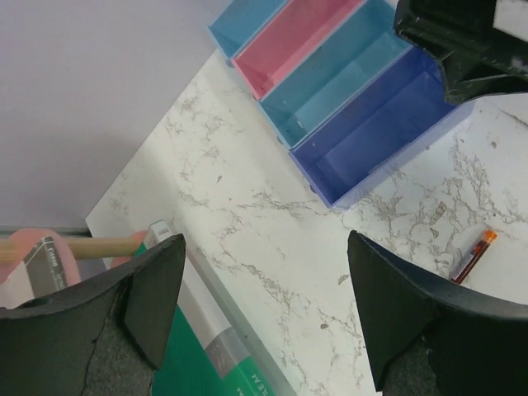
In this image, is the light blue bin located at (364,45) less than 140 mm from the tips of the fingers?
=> No
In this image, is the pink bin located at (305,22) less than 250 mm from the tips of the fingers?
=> No
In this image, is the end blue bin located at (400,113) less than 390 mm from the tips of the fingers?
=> Yes
